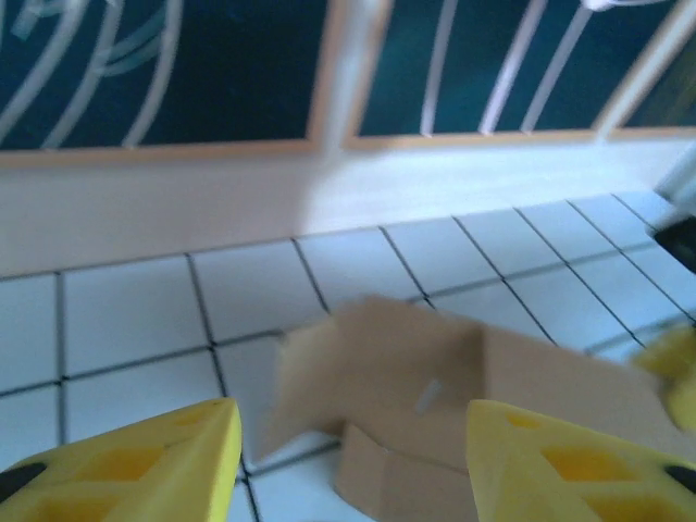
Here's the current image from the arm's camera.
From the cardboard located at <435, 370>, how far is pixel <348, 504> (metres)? 0.112 metres
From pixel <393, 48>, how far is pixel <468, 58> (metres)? 0.074 metres
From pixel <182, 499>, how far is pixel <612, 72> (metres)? 0.525 metres
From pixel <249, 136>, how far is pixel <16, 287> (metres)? 0.213 metres
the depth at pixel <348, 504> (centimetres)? 27.0 centimetres
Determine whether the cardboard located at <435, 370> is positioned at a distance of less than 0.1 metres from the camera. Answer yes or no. no
